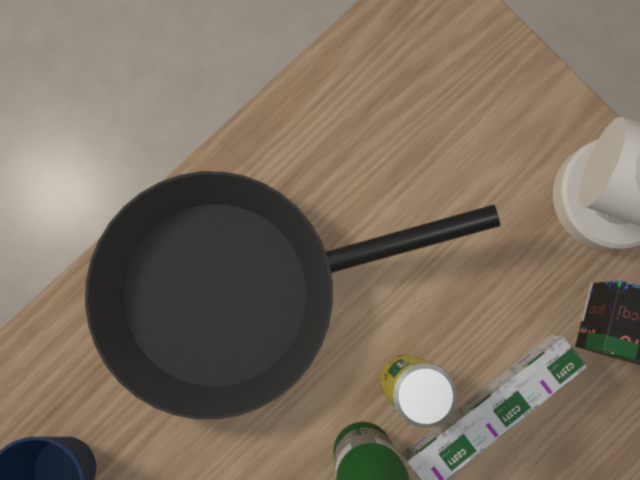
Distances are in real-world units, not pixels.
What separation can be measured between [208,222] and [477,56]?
1.097 feet

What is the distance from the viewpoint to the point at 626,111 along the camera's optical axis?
57.24 inches

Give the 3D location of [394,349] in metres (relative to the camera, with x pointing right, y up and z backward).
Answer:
(0.076, -0.112, -0.732)

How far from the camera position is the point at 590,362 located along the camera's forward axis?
731mm

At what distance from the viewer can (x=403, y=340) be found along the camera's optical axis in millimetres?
733

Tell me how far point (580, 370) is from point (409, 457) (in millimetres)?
184

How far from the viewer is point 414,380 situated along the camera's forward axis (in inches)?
23.48

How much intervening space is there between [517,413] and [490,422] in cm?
2.7

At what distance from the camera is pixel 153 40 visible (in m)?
1.465

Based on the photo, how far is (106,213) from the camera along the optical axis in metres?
1.430

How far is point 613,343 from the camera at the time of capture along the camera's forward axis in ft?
2.165

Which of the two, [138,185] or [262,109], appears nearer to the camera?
[262,109]

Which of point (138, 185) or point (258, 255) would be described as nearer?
point (258, 255)

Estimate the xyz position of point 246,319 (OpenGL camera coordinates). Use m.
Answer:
(-0.075, -0.081, -0.730)

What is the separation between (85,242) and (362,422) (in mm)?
888

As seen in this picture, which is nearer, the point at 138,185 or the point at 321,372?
the point at 321,372

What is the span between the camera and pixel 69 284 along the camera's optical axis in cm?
73.7

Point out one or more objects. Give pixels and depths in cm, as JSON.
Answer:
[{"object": "box", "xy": [494, 409], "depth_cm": 68.2}]
